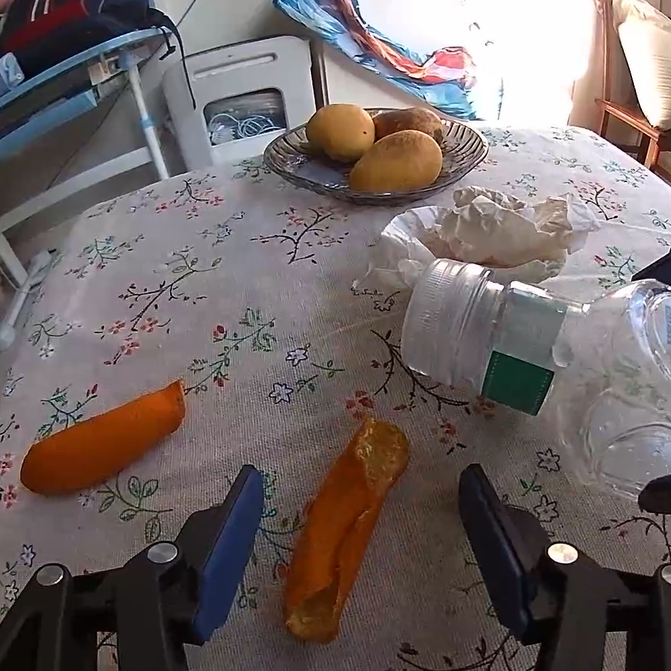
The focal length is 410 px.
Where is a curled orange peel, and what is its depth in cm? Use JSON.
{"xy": [344, 529], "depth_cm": 10.3}
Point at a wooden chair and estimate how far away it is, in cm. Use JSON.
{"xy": [638, 126], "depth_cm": 82.0}
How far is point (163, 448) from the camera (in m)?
0.14
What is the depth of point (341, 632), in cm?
9.8
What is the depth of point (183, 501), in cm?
12.5
